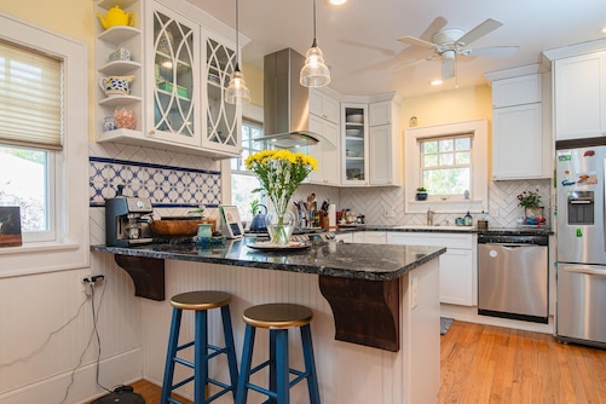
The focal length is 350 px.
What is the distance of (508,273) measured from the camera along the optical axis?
350 centimetres

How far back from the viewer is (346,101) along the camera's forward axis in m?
4.58

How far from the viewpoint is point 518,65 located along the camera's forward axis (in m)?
3.76

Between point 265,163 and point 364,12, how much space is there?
1.60m

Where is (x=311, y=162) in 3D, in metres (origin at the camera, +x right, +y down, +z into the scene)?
(0.04, -0.19, 1.75)

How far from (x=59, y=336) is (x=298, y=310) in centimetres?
153

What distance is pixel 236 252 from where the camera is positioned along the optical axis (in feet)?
5.69

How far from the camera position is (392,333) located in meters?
1.35

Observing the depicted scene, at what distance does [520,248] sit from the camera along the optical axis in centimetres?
345

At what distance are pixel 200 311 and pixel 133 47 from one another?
1.69m

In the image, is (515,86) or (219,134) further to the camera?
(515,86)

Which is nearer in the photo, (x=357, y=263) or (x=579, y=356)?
(x=357, y=263)

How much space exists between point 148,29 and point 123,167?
2.92ft

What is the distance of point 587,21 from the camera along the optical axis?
9.47 ft

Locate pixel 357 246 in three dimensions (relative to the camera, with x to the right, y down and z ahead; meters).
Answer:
(0.29, 0.24, 1.92)

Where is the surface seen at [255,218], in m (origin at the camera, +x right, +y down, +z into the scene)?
(-0.38, 0.13, 2.76)

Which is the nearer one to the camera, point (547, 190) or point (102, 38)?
point (102, 38)

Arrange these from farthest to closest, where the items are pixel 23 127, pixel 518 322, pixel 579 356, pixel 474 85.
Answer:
pixel 474 85 > pixel 518 322 > pixel 579 356 > pixel 23 127

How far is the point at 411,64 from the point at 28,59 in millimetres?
3150

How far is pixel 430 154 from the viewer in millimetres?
4645

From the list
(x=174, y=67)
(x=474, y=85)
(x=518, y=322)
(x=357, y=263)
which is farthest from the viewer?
(x=474, y=85)

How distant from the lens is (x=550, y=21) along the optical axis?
2.87 metres

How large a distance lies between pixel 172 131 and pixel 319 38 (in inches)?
59.3
